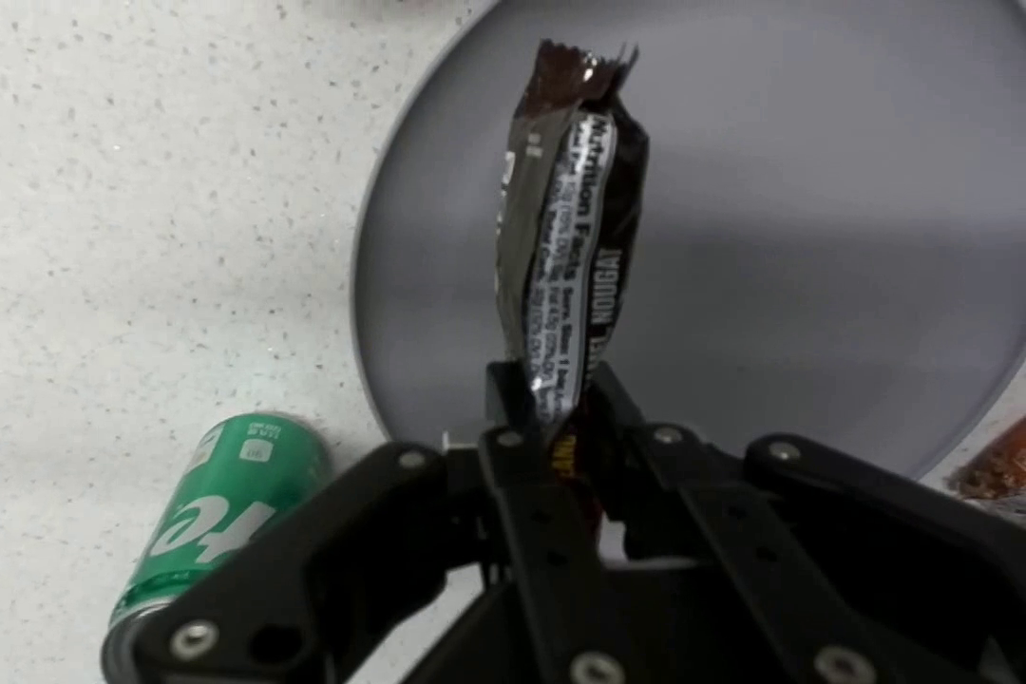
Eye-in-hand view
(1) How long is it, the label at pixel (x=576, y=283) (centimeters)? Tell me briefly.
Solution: 6.4 cm or so.
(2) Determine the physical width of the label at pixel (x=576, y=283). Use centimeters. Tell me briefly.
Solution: About 1.8 cm, judging by the image.
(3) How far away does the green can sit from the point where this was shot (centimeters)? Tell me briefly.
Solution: 24.6 cm from the camera.
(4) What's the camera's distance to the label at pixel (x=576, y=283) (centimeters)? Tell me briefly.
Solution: Around 13.6 cm.
